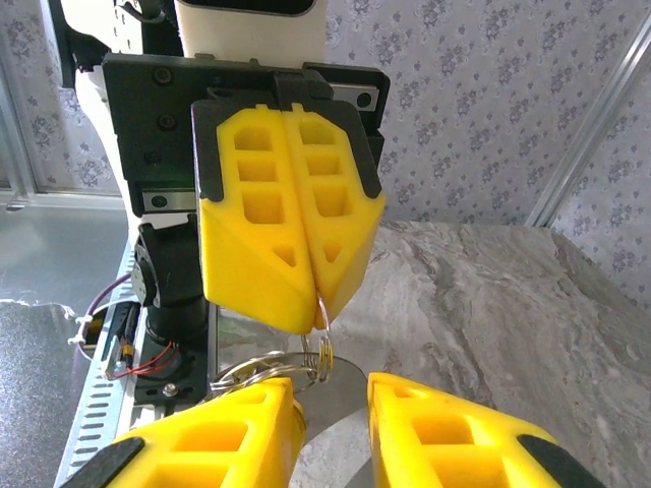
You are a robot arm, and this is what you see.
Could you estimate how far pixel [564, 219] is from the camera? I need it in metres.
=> 0.883
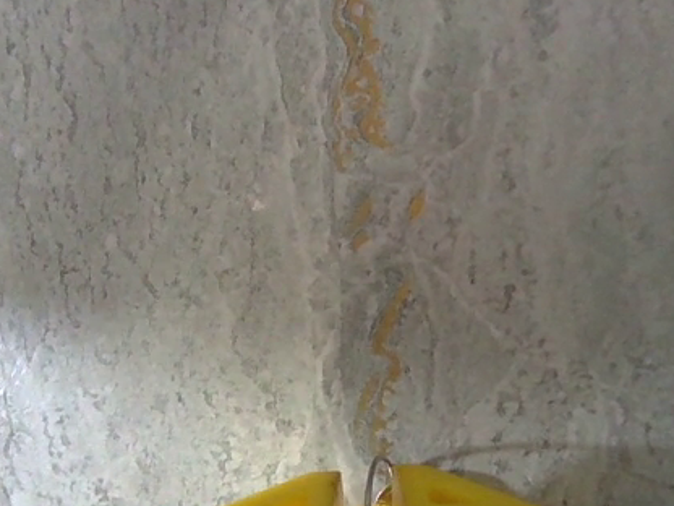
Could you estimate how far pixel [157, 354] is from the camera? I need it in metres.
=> 0.118
